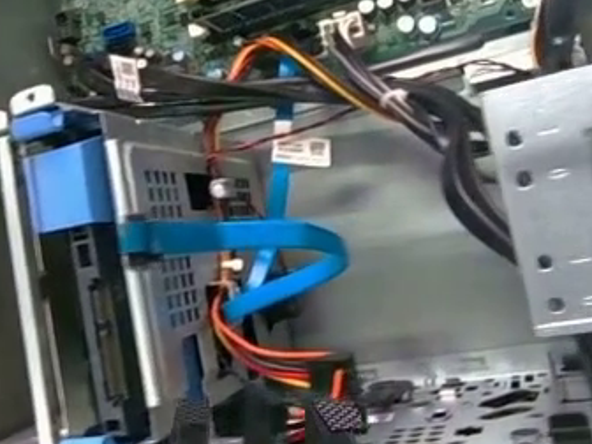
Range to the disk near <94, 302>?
roughly 22.6 centimeters

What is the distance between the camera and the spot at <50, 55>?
roughly 36.4 centimeters

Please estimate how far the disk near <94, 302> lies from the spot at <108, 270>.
roughly 1.1 centimeters

